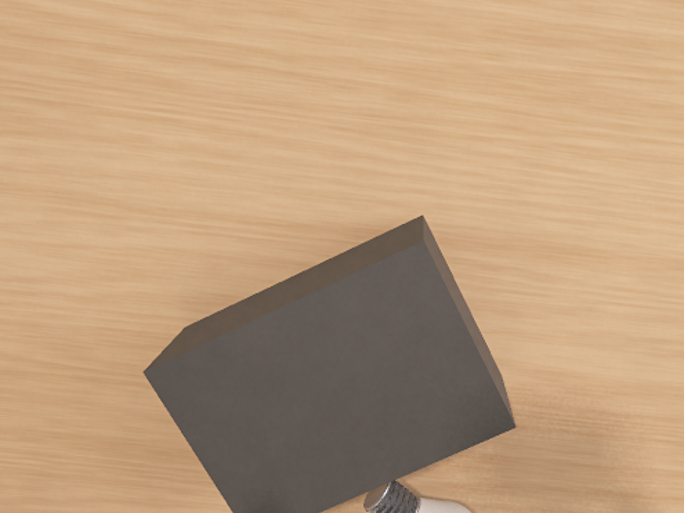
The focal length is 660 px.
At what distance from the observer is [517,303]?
214mm

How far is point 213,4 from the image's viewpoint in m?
0.200

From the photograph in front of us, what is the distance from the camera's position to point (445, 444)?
0.192 metres

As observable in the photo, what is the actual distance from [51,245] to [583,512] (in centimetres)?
20.5

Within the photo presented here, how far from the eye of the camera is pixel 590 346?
215 mm

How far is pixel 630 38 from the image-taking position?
7.38 inches

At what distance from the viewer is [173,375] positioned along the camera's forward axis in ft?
0.640

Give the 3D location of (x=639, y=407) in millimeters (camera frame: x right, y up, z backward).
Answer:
(104, -53, -218)

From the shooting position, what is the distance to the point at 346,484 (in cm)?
19.9

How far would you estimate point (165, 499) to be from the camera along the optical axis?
248 millimetres

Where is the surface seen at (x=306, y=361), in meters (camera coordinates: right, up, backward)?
(-0.010, -0.030, -0.190)

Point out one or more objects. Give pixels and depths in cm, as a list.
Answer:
- block [333,382]: 19.0 cm

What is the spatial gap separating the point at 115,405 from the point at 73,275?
0.047 meters
